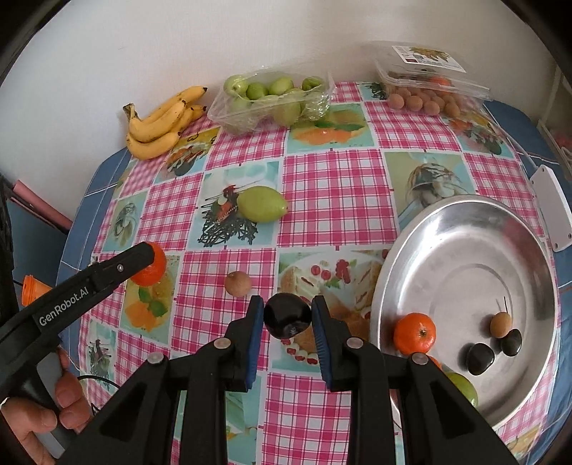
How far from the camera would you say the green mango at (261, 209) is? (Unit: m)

0.217 m

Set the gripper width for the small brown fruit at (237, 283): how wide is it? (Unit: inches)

1.1 in

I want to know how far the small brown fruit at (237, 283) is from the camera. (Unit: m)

0.201 m

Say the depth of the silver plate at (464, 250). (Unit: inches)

6.6 in

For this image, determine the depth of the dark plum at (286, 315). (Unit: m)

0.121 m

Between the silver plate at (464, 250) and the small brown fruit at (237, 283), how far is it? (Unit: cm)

23.3 cm

